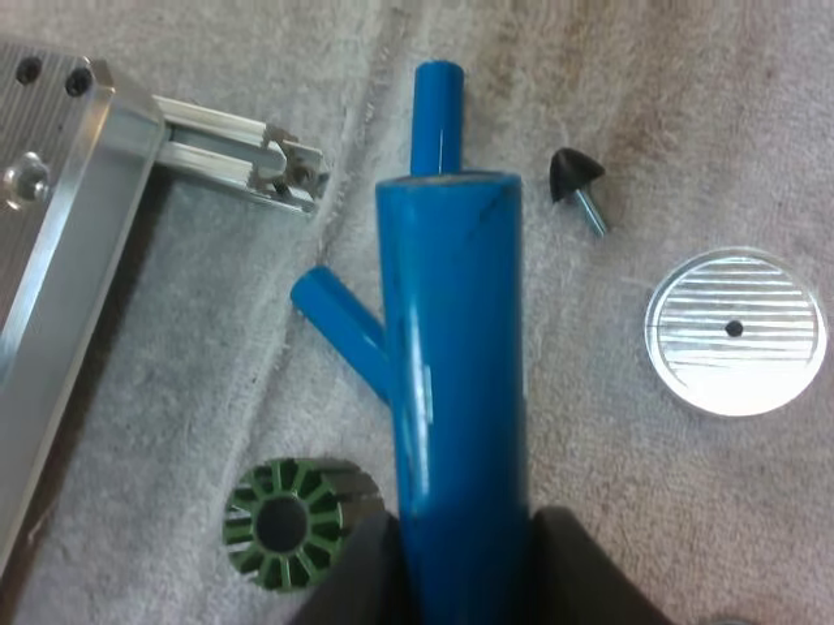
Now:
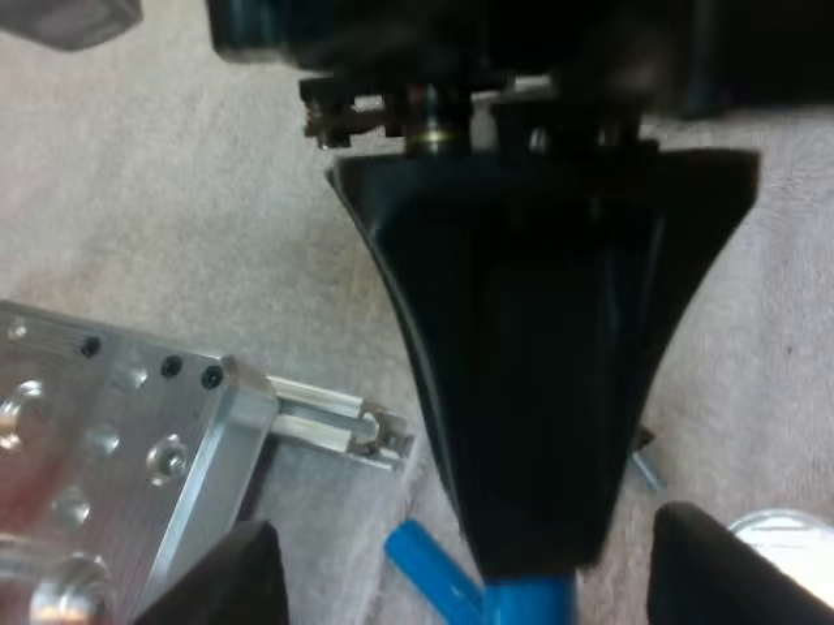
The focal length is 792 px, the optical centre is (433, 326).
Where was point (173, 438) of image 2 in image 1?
[34, 155]
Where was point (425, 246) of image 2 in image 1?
out of view
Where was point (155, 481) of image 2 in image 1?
[13, 204]
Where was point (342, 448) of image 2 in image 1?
[243, 182]
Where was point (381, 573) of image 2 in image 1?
[288, 325]
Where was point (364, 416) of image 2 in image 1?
[269, 145]
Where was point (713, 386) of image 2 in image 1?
[677, 116]
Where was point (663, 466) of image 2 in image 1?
[611, 209]
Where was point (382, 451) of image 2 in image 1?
[291, 190]
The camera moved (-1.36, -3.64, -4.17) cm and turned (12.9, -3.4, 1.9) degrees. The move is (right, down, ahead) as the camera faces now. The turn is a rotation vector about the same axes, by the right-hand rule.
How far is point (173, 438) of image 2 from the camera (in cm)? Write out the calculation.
Match in image 1: (34, 155)
Lens distortion: small
With the camera's turn undone = (34, 155) rotated by (-12.9, 3.4, -1.9) degrees = (96, 350)
Disparity in y = 350 - 438 = -88 px
Pixels from centre = 350 - 326 = 24 px
Depth = (focal length * move down - pixels from centre * move ahead) / disparity = (792 * (-3.64) - 24 * (-4.17)) / (-88) = (-2882.88 - (-100.08)) / (-88) = -2782.8 / (-88) = 31.6 cm
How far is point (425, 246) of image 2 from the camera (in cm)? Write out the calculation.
Match in image 1: out of view, so can't triangulate
Estimated depth: about 10.5 cm
